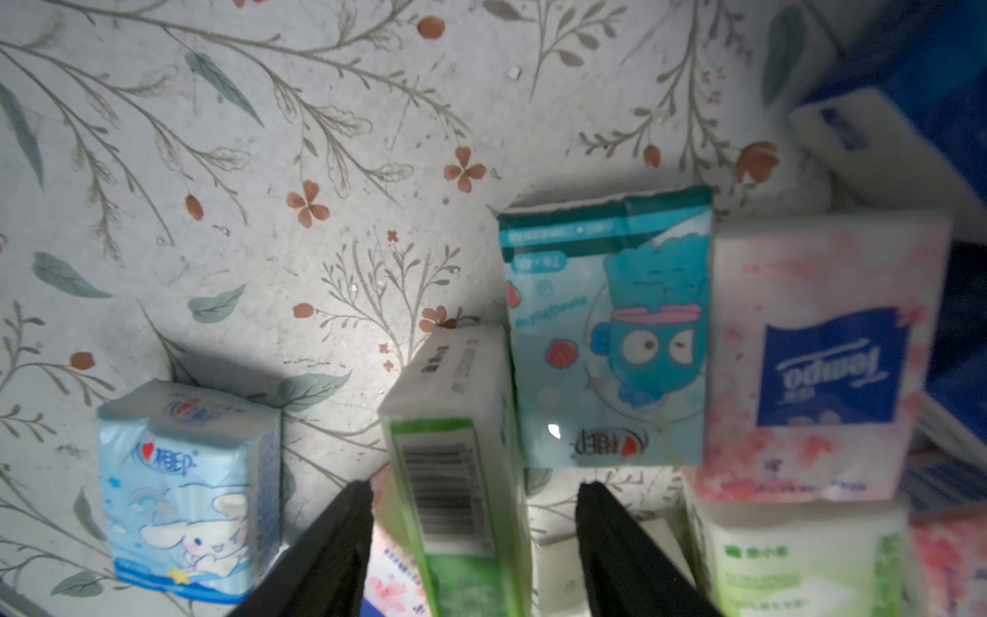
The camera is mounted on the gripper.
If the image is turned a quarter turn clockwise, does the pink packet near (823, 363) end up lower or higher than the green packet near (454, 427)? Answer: lower
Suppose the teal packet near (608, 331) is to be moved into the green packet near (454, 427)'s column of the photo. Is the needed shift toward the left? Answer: yes
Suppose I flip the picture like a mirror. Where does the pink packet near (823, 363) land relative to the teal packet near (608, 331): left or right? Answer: left
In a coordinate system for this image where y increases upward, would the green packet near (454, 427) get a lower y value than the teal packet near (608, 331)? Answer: yes
